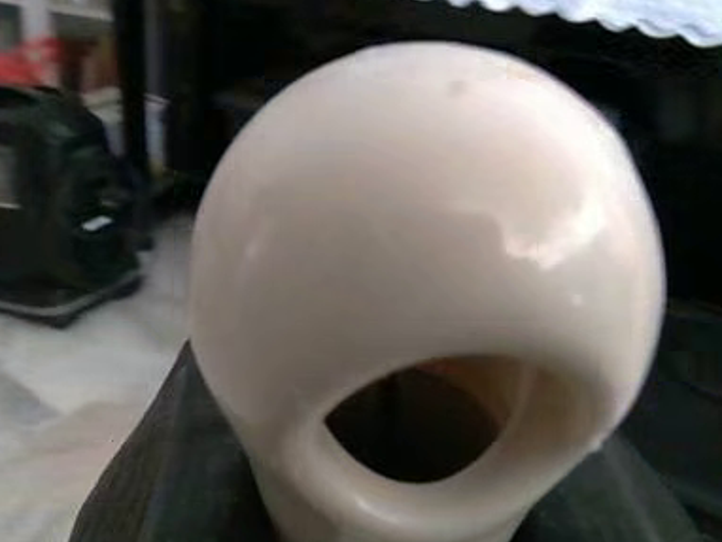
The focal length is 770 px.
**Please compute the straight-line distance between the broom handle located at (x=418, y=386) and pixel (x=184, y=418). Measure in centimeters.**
2.1

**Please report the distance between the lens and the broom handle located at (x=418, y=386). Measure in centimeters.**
6.2

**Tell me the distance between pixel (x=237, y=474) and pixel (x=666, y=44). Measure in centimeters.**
116.7

